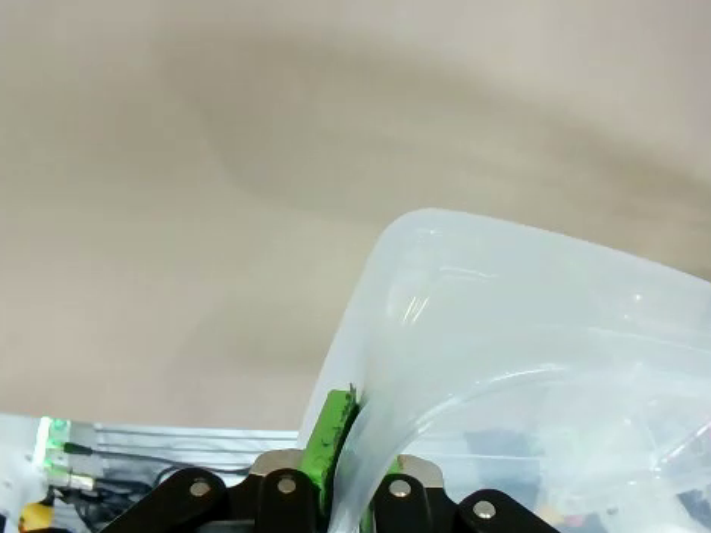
Q: From the camera, how far is the spot at (3, 246) (metres)?
A: 0.294m.
Q: From the camera, how far is the spot at (678, 250) (metres)?
A: 0.398m.
Q: From the camera, how far is the spot at (162, 438) (metres)?
A: 0.637m.
Q: From the camera, how far is the spot at (381, 165) (metres)?
A: 0.314m.
Q: From the camera, how far is the spot at (707, 134) (metres)?
A: 0.337m.
Q: From the camera, how far is the spot at (78, 383) (metres)?
A: 0.372m.
